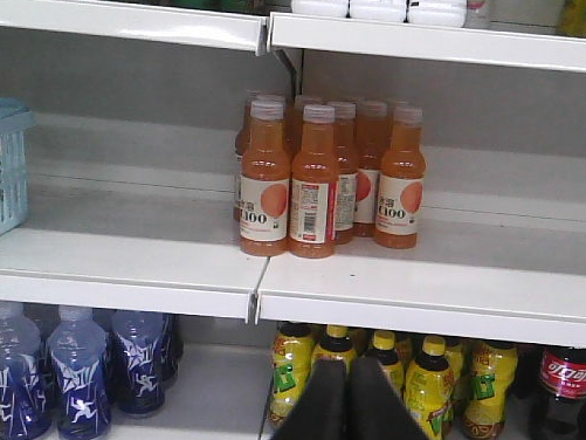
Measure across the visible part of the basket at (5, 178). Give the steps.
True span ≈ 17.8 cm
Endpoints: (5, 98), (5, 232)
Apparent span = 232 - 98 = 134 px
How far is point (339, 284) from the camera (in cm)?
71.0
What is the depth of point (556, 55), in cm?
55.8
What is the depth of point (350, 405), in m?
0.097
